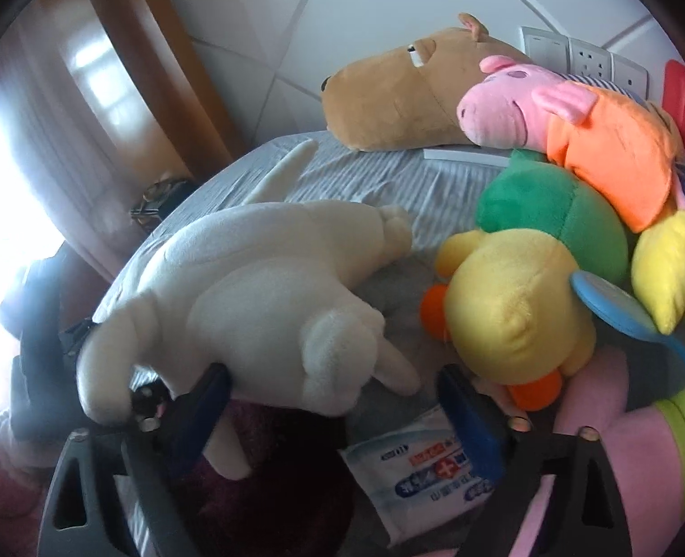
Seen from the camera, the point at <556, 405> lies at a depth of 12.3 cm.
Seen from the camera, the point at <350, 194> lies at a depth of 31.9 cm.
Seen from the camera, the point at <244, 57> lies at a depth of 43.1 cm.
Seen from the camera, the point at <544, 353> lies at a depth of 9.0 cm.
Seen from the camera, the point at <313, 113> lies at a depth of 52.4 cm.
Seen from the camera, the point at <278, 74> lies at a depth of 45.7 cm.
